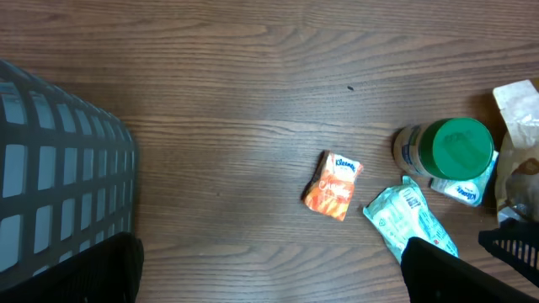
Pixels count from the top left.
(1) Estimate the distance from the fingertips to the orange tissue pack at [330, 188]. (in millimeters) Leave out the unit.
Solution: 243
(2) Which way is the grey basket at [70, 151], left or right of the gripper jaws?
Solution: left
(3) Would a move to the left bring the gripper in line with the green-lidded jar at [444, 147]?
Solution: No.
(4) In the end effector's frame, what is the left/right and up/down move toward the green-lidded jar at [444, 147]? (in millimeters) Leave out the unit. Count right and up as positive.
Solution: [178, -46]
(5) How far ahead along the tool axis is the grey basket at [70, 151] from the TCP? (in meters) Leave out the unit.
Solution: 0.102
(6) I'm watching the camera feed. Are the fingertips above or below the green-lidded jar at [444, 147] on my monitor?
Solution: Below.
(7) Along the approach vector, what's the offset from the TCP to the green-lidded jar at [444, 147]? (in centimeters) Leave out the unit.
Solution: 18.1
